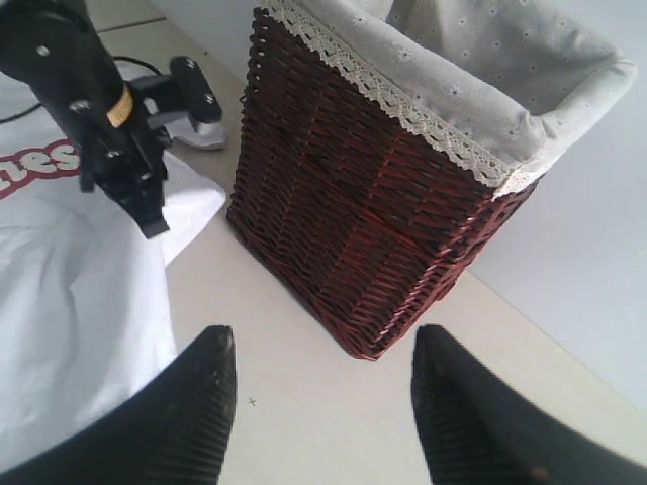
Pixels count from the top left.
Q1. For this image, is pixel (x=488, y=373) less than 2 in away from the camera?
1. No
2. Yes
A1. 1.

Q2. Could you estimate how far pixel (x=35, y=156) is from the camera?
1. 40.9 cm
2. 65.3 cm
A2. 2.

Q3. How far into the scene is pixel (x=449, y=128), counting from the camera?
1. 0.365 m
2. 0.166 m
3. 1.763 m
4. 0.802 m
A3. 1.

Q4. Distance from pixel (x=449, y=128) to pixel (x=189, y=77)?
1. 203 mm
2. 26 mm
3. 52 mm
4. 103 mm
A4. 1.

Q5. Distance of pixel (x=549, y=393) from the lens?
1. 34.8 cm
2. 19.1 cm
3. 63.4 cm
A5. 3.

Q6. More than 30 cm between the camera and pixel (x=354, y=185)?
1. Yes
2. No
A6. 1.

